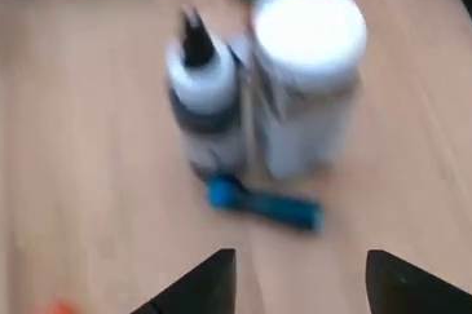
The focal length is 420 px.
1. If a robot misplaced the black-tipped white bottle @ <201, 85> onto the white-lidded seasoning jar's location, which direction in the image fixes it, left or right?
left
2. If a detector's box for the black-tipped white bottle @ <201, 85> landed squarely on the white-lidded seasoning jar, is the box displaced to the right or left of where it belongs?
right
